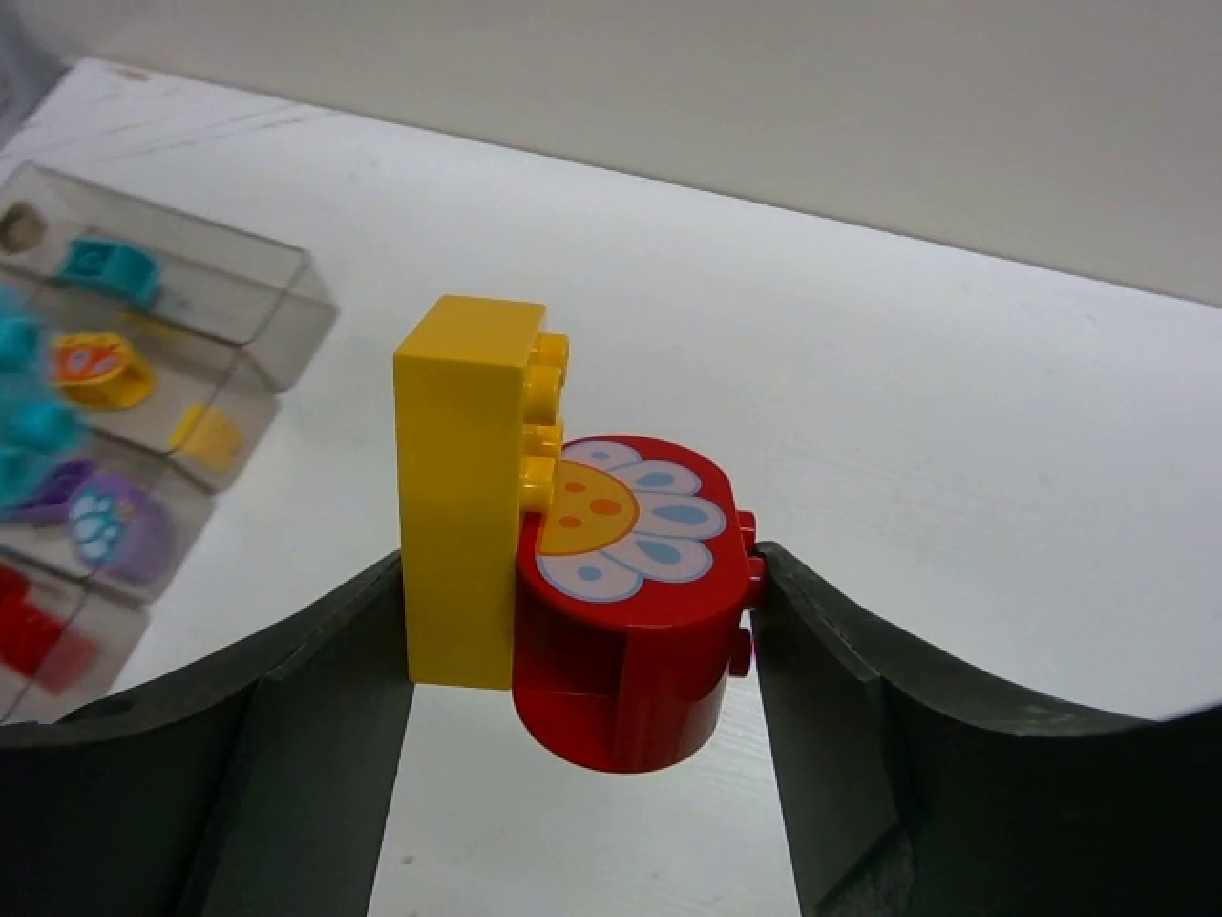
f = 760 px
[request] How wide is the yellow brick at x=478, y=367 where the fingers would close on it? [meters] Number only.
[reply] 0.024
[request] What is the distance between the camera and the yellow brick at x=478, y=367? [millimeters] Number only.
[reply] 111
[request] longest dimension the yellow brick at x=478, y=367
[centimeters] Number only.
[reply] 6.8
